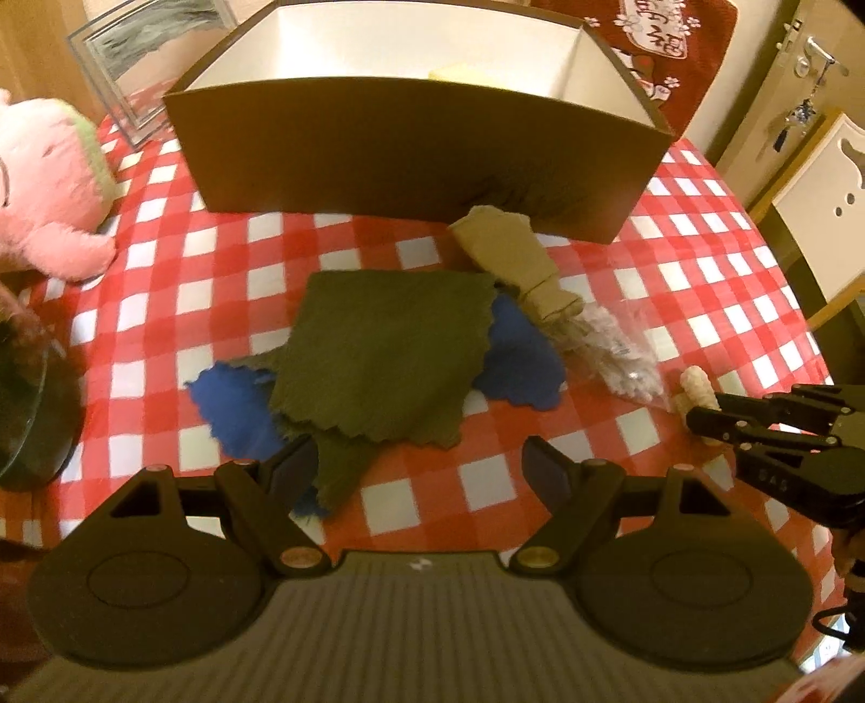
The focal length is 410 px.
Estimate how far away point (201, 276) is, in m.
0.268
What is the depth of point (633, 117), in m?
0.246
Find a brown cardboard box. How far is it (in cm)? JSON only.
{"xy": [311, 111], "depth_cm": 21.4}
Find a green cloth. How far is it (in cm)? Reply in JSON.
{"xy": [383, 355], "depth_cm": 21.9}
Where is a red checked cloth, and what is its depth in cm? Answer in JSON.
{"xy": [196, 289], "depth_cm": 26.3}
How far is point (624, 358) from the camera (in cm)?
22.2
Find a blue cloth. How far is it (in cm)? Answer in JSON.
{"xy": [524, 372], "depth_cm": 23.6}
